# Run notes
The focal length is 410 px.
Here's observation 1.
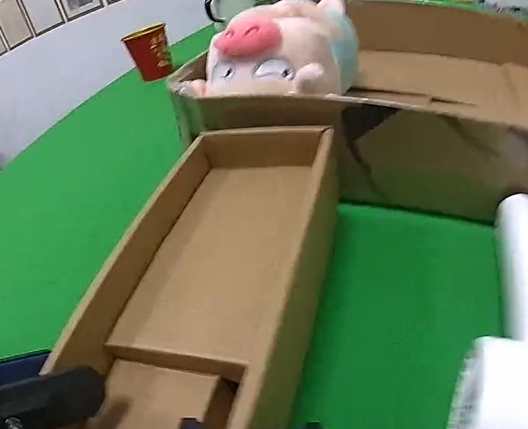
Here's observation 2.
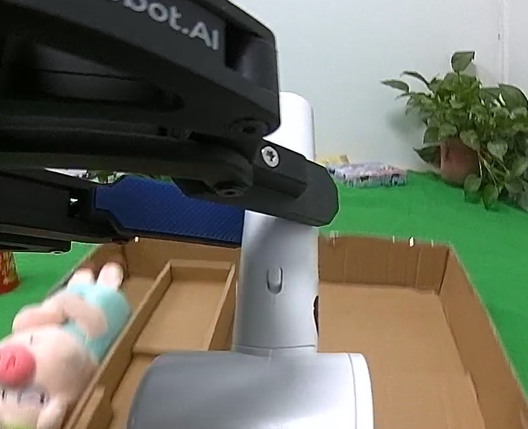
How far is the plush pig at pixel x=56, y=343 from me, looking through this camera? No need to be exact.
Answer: ~26 cm
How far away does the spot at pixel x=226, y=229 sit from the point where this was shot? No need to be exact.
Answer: ~14 cm
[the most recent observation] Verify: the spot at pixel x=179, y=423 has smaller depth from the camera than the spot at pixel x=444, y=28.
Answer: yes
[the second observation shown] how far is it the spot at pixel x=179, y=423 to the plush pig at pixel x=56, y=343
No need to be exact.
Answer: ~23 cm
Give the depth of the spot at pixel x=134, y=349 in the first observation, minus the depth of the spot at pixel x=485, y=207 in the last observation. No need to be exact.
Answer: -78 cm
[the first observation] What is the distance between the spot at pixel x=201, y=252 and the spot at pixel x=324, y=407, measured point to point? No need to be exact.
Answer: ~9 cm
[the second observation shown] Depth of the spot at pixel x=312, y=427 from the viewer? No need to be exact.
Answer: ~8 cm
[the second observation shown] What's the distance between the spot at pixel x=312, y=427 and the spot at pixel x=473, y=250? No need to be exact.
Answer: ~70 cm
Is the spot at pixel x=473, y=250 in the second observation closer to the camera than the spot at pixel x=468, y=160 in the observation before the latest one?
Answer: no
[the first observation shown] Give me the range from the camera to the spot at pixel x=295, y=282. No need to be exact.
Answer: ~15 cm
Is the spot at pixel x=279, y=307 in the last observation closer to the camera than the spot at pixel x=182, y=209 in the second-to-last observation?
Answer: yes
